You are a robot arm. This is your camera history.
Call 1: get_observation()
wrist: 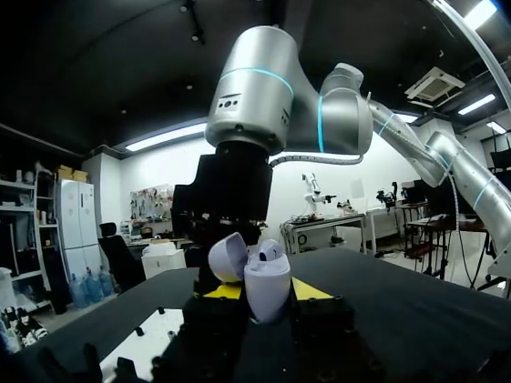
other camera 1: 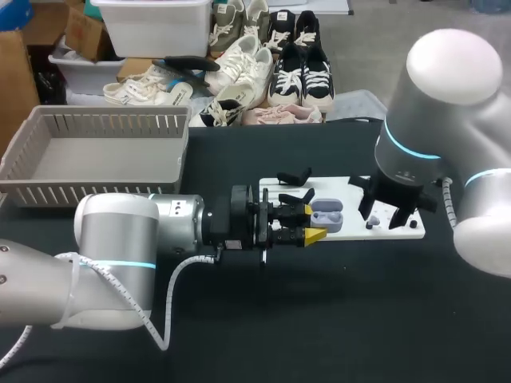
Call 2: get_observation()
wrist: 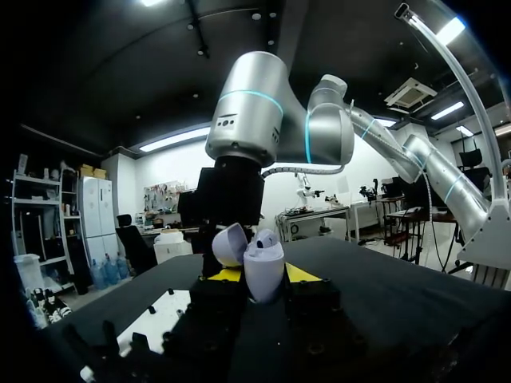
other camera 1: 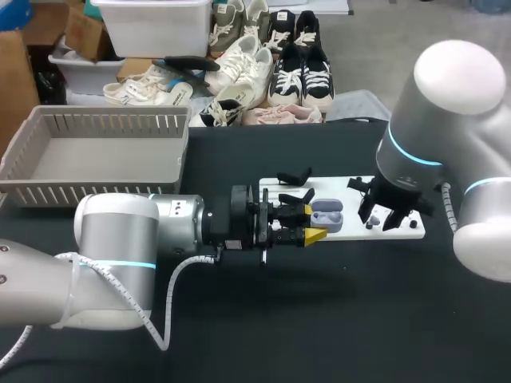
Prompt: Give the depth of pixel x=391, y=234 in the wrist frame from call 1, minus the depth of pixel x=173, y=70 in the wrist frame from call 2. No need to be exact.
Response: 104cm

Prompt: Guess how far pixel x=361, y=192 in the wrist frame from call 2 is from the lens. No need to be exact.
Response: 274cm

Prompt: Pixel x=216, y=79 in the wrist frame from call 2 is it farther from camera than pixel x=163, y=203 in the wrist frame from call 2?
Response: Nope

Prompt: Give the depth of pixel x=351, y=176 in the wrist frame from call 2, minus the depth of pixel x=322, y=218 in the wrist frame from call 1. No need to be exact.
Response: 97cm

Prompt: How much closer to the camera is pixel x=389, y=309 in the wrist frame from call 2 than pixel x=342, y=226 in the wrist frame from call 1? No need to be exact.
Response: 268cm

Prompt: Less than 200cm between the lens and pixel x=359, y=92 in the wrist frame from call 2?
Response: Nope

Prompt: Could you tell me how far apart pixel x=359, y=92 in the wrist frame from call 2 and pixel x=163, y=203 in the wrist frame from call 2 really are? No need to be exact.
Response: 502cm

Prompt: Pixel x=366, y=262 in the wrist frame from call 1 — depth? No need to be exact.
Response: 40cm

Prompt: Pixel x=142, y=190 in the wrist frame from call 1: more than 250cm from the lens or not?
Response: Yep

